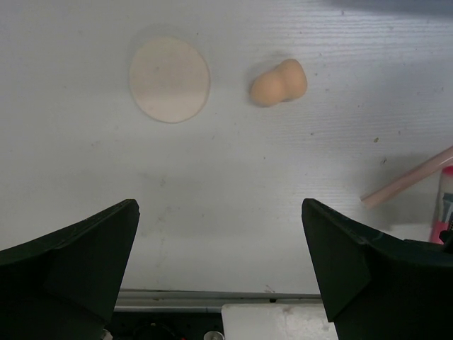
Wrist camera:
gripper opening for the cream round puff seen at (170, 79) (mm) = 89
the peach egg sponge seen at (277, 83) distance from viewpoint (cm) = 26.5
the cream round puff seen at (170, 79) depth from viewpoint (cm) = 29.5
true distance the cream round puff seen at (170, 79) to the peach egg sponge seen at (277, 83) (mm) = 115
